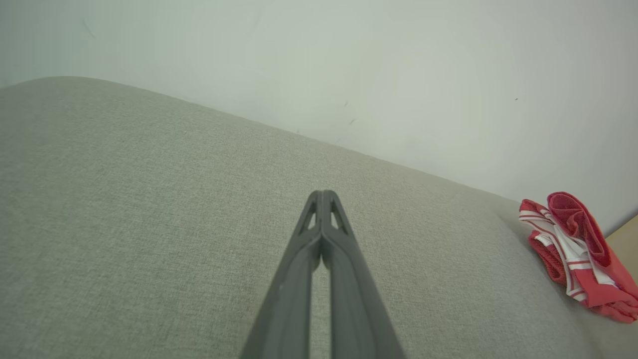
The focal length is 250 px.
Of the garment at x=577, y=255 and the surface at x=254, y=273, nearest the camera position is the surface at x=254, y=273.
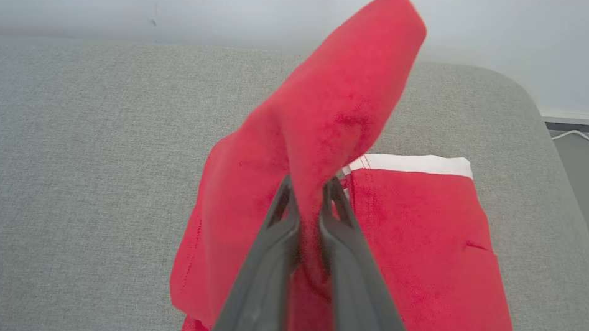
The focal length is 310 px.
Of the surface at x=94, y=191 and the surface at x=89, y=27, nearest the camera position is the surface at x=94, y=191.
